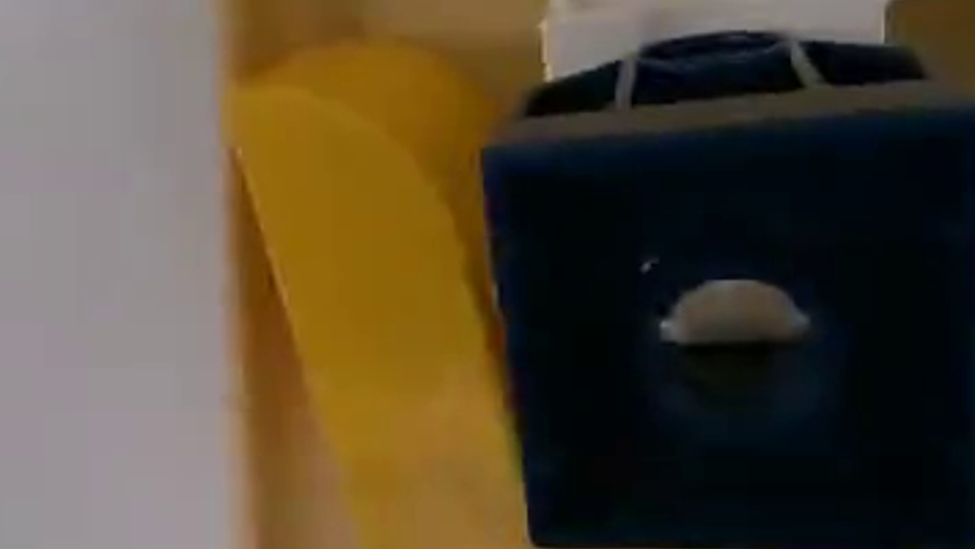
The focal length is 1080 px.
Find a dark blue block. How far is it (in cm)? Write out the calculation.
Pixel: (751, 333)
Endpoints: (738, 42), (738, 547)
Apparent size = 547 - 42 = 505 px
True size ≈ 4.9 cm
Distance = focal length · true size / apparent size = 1080 · 4.9 / 505 = 10.5 cm
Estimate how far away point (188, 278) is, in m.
0.15
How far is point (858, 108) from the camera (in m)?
0.09
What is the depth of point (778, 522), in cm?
10.1
